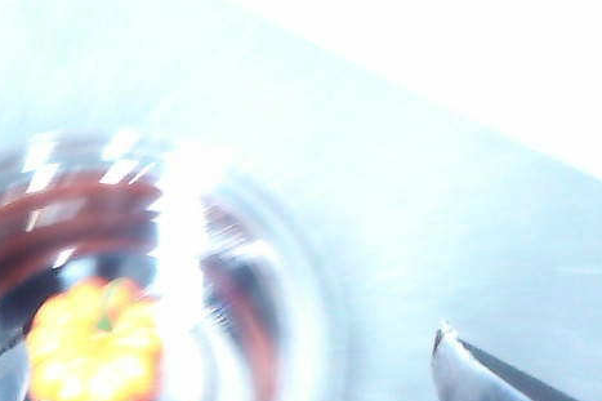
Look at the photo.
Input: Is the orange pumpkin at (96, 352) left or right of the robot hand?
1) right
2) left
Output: 2
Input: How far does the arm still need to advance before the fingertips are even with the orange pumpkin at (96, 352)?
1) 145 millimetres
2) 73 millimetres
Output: 1
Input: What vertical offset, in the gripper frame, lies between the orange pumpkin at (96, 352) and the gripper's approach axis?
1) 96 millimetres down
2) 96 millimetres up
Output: 1
